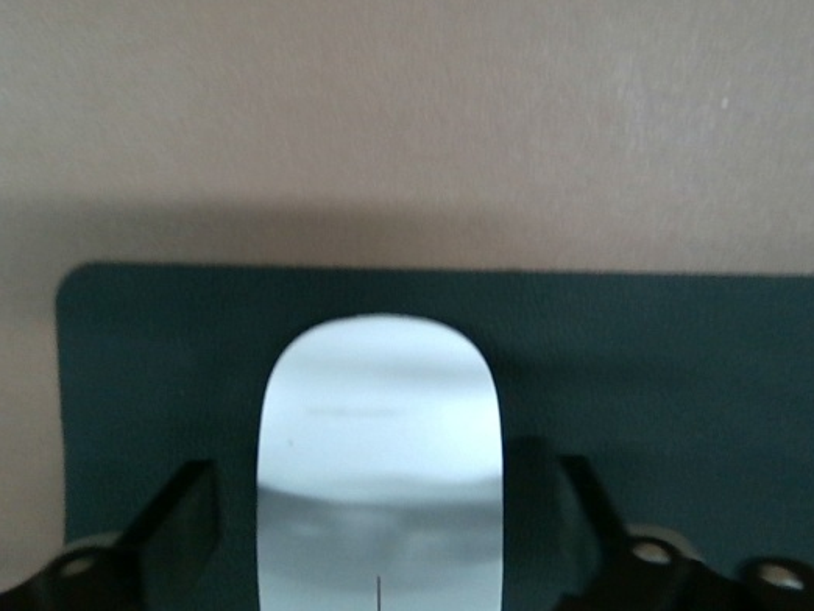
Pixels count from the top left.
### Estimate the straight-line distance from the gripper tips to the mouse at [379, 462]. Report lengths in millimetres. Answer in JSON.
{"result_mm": 22}

